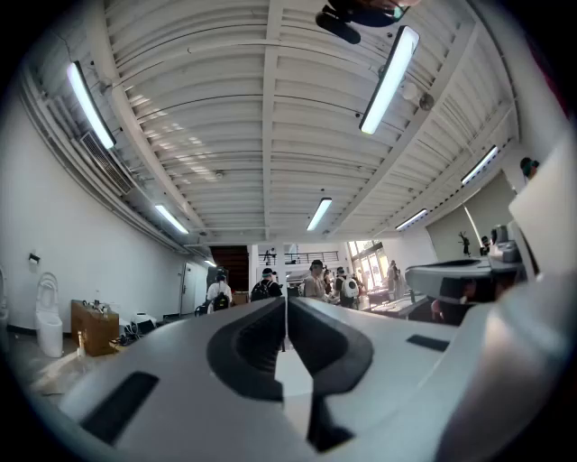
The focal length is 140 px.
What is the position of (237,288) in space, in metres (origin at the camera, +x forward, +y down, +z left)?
(4.256, 1.976, 1.698)

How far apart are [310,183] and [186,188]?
2.124 metres

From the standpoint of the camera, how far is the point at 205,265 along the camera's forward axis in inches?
197.41

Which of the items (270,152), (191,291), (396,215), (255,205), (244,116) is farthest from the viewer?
(191,291)

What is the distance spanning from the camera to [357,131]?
1.373 m

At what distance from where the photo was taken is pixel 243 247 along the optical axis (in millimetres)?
4097

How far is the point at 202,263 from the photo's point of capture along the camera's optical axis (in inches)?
196.76

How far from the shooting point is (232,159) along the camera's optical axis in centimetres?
162.8

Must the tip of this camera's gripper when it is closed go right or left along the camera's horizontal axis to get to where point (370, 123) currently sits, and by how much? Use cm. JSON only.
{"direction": "right", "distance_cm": 80.7}

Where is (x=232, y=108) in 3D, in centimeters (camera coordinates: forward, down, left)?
(105.8, -125.3, 56.9)

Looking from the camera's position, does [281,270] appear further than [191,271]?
No

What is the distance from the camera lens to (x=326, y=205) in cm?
229.7

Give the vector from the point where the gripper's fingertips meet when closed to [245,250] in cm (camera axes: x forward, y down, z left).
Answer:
(400.3, 57.7, 131.6)

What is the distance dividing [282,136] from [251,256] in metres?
3.342

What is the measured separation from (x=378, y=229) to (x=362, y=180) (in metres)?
2.654

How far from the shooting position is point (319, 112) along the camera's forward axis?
1.181 m

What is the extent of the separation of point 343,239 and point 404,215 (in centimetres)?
203.7

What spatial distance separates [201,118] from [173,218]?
1854mm

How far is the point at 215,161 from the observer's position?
160.5 centimetres

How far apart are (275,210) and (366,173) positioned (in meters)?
1.884

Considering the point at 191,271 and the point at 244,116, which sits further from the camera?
the point at 191,271

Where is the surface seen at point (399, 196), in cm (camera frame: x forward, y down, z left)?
(260.5, -80.2, -264.0)

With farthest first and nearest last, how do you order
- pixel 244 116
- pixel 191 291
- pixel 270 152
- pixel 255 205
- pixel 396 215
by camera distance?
pixel 191 291
pixel 396 215
pixel 255 205
pixel 270 152
pixel 244 116

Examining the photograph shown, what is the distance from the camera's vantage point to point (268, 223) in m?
2.983

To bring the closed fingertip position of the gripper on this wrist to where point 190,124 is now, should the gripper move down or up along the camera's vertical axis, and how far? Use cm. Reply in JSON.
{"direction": "up", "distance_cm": 124.1}

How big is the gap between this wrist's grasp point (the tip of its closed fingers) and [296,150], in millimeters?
1869

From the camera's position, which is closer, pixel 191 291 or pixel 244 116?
pixel 244 116
